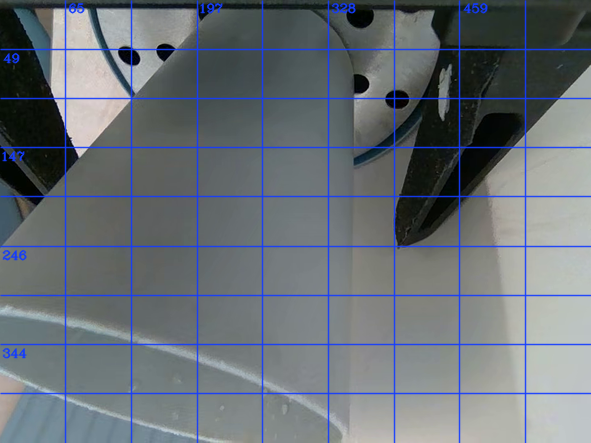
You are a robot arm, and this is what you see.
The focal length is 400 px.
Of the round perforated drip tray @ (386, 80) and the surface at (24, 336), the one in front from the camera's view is the surface at (24, 336).
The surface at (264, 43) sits 106 mm from the camera.
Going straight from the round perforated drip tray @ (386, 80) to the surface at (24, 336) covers 140 mm.
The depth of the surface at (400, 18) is 132 mm.
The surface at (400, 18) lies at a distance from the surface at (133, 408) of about 144 mm.
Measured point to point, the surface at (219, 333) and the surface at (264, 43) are 82 mm apart.
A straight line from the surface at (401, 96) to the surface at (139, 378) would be 137 mm long.
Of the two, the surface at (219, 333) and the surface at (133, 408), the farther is the surface at (133, 408).
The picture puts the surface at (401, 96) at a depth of 161 mm.
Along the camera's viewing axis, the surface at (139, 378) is 111 mm out.
